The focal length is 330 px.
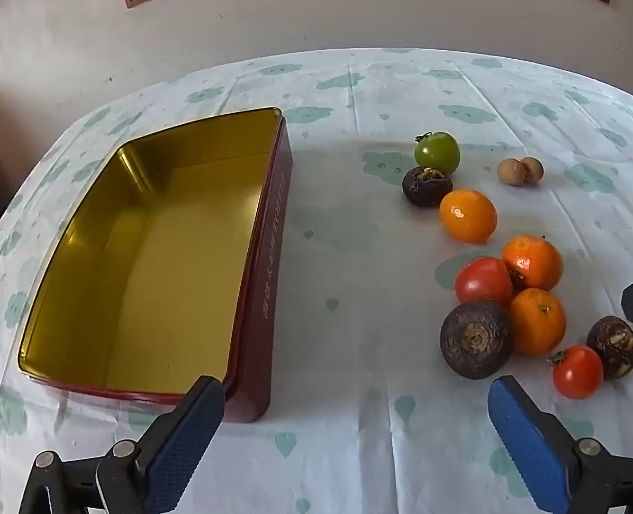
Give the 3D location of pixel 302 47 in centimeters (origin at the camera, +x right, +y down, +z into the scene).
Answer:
(-6.1, -63.2, 83.7)

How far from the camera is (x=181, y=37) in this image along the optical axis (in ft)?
2.687

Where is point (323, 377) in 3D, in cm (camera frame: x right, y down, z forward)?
(0.3, 6.1, 15.8)

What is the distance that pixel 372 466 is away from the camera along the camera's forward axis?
126 millimetres

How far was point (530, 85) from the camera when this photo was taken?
1.181 ft

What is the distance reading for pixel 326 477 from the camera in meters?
0.126

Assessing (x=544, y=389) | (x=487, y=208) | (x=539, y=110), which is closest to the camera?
(x=544, y=389)

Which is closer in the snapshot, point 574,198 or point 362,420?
point 362,420

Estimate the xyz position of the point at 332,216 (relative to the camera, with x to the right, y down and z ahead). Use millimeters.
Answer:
(11, -29, 230)

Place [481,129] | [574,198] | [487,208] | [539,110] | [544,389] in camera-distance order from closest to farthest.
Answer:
[544,389]
[487,208]
[574,198]
[481,129]
[539,110]

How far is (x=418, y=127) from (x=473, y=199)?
0.146 meters

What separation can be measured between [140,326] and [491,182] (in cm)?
28.4

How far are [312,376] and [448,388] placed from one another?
0.228ft

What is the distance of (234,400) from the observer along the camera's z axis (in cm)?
12.0

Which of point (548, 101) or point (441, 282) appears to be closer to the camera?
point (441, 282)

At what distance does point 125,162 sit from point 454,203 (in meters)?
0.294

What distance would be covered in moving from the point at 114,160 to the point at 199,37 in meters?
0.849

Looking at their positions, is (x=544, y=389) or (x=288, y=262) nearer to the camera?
(x=544, y=389)

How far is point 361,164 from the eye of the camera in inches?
10.41

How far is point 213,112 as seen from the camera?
0.391m

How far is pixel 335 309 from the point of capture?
18.3 centimetres

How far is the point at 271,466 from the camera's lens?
133 millimetres

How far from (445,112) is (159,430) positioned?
1.191 ft
